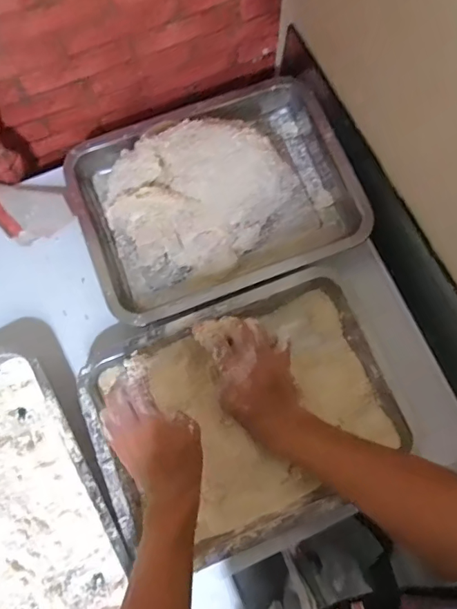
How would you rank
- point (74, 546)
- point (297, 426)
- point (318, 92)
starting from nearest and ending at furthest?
1. point (297, 426)
2. point (74, 546)
3. point (318, 92)

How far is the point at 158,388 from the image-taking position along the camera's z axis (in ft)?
1.791

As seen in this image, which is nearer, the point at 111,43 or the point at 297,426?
the point at 297,426

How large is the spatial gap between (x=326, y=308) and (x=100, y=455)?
0.325m

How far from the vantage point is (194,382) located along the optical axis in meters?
0.548

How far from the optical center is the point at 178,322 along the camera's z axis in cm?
52.7

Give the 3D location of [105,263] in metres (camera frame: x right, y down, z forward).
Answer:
(-0.152, -0.051, 0.549)

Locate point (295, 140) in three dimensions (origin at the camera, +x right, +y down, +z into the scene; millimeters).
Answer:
(95, -231, 623)

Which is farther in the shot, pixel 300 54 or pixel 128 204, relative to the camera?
pixel 300 54

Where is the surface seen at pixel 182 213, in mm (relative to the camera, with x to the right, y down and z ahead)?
(-52, -103, 503)

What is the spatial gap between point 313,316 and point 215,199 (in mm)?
193

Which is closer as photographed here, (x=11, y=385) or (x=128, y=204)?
(x=128, y=204)

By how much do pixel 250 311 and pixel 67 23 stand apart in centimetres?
39.6

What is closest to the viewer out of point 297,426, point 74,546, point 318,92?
point 297,426

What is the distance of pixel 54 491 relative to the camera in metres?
0.515

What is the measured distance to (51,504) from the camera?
1.693 feet

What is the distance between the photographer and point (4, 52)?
50.8 centimetres

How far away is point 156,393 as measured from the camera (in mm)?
545

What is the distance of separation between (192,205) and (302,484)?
0.344 m

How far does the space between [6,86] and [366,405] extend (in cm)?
59.0

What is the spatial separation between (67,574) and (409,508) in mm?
390

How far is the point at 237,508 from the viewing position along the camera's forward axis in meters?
0.500

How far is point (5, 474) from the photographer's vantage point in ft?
1.706
